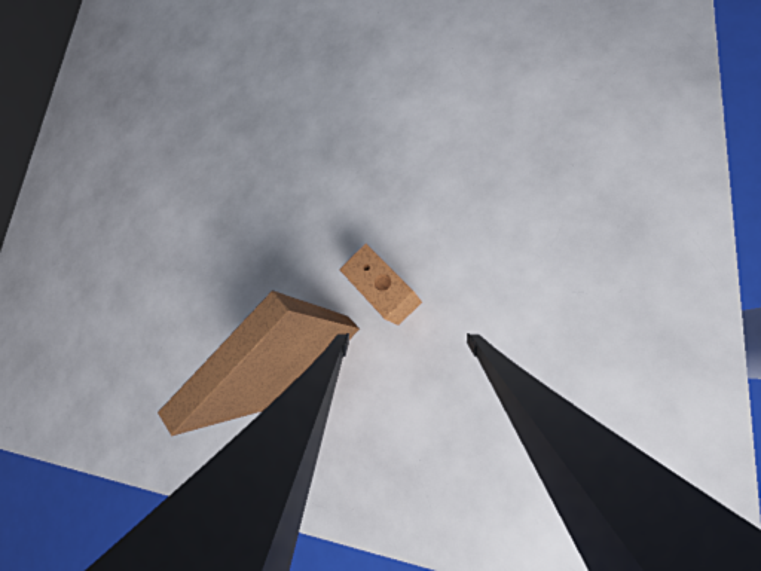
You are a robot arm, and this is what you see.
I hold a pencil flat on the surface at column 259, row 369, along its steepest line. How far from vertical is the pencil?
0 deg.

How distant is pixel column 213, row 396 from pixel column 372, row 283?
5.8 inches.

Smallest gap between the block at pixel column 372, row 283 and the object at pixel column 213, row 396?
1.3 inches.

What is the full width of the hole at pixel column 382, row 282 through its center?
0.6 inches.

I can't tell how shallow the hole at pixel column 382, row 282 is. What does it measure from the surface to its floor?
0.3 inches.

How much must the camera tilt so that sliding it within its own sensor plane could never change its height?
18 deg.

